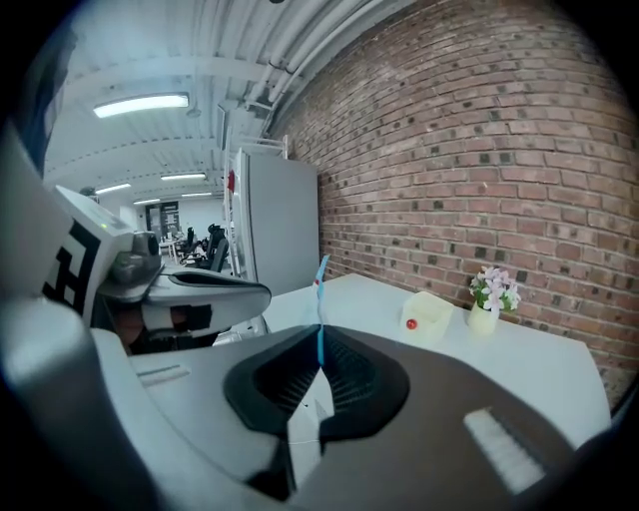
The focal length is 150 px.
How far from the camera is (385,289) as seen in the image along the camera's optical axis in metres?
0.683

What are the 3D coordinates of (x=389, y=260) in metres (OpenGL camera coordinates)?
(0.344, -0.045, -0.734)

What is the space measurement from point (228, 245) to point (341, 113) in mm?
1159

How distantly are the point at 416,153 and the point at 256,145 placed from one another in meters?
1.346

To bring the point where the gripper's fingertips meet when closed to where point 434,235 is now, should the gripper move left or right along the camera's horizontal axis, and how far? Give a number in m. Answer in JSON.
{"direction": "right", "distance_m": 0.471}

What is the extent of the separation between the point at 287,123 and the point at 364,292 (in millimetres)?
1919

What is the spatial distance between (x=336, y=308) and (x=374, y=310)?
0.143 meters

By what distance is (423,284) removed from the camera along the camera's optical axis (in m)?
0.602

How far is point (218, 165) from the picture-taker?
3063 millimetres

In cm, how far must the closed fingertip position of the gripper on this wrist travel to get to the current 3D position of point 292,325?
40.6

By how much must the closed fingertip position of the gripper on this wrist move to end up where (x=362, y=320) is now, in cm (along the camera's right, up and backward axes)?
(14.3, -17.9, -36.8)

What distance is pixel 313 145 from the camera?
1095 mm

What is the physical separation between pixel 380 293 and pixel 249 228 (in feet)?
2.512

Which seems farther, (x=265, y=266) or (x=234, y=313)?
(x=265, y=266)

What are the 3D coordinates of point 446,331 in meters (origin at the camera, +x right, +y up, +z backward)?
(0.386, -0.248, -0.359)

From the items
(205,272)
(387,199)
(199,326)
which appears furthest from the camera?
(387,199)

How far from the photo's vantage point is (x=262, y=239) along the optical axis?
0.850 metres

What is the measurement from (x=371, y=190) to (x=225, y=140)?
106.51 inches

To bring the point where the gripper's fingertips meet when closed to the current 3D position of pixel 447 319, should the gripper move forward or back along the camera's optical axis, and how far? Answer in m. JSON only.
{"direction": "forward", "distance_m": 0.219}

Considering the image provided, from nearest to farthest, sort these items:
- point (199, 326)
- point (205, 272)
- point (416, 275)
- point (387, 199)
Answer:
point (199, 326) < point (205, 272) < point (416, 275) < point (387, 199)

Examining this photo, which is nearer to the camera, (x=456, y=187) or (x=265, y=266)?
(x=456, y=187)

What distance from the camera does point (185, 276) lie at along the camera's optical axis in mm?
105

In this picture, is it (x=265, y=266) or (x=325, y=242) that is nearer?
(x=265, y=266)

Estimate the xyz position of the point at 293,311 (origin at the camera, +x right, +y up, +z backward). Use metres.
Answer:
(-0.111, -0.225, -0.539)

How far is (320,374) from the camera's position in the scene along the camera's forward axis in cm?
28.8

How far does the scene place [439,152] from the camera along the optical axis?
0.447 m

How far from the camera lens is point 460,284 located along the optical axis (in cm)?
47.0
